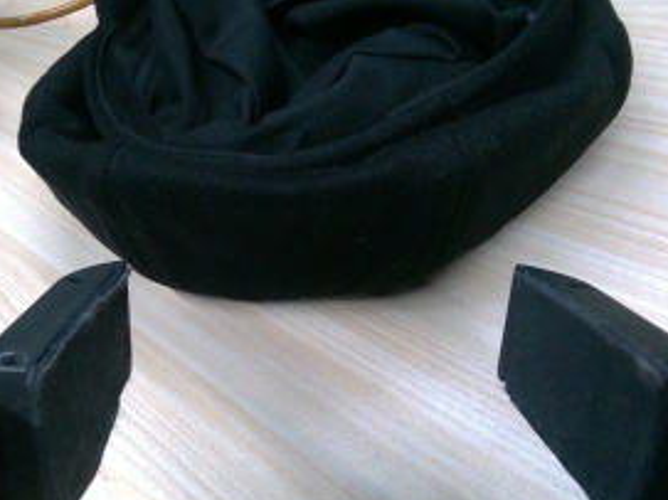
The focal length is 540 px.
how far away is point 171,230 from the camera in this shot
15.5 centimeters
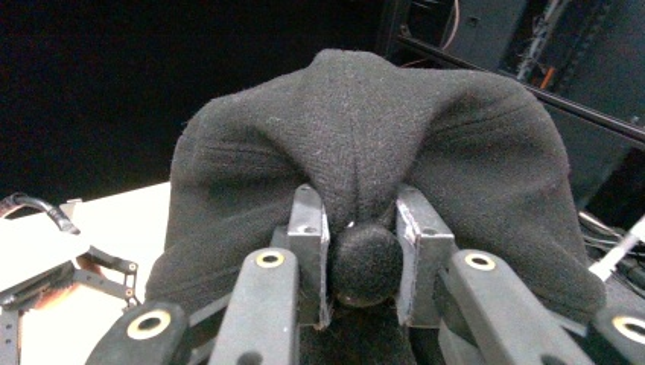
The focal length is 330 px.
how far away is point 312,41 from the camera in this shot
133.5 centimeters
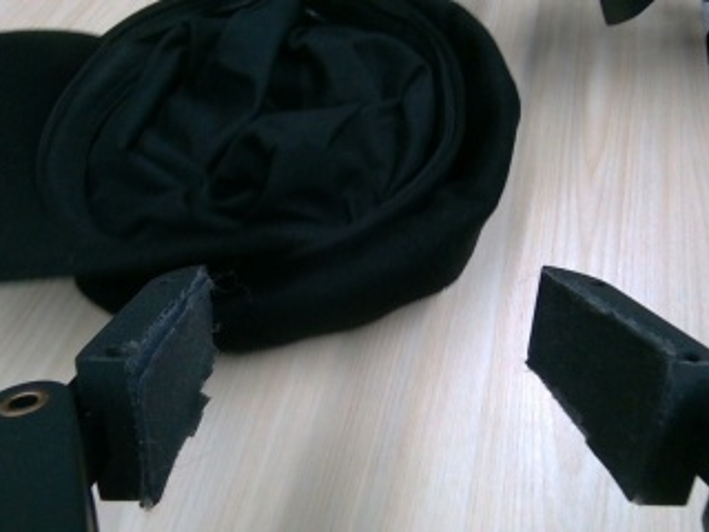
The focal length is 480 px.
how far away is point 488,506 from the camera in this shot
18.5 centimeters
